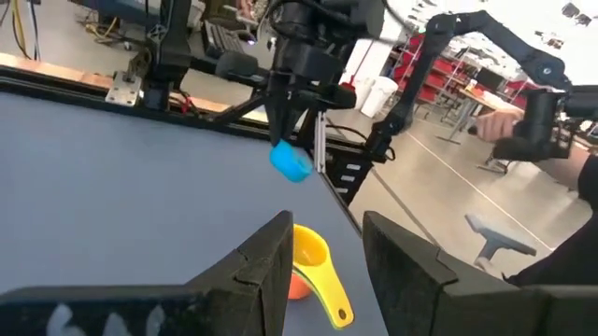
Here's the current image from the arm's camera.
(1) Tell me the distance from the viewpoint to the spot at pixel 169,26. [cm]
Solution: 54.2cm
(2) Estimate depth: the spot at pixel 169,143. [cm]
Solution: 57.0cm
(3) which one closer to camera, the spot at pixel 217,240 or the spot at pixel 51,127?
Solution: the spot at pixel 217,240
(4) What's the straight distance from the spot at pixel 217,240 over to the spot at pixel 51,127 in cm?
Solution: 34.0cm
(5) Tell me if the spot at pixel 248,52 is beyond 50cm from the camera.
Solution: yes
(6) What's the distance from my viewpoint to the spot at pixel 320,280 in cm?
Solution: 32.9cm
(7) Judging from the image, how far is the spot at pixel 320,280 from the spot at pixel 328,310 in cm?
Solution: 3.2cm
